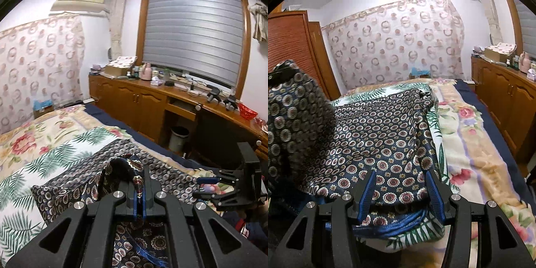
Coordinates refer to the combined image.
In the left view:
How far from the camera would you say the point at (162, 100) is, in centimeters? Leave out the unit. 126.6
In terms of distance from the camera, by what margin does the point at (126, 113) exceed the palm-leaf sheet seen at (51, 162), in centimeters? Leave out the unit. 137.3
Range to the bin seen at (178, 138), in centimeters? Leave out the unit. 148.7
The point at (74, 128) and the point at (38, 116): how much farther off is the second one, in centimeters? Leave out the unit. 42.4
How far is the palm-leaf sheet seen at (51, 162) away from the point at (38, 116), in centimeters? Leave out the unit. 156.9
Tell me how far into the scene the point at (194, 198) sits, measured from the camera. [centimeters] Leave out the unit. 23.9
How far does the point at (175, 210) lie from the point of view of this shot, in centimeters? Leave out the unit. 6.3
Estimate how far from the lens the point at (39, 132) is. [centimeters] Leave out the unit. 90.7
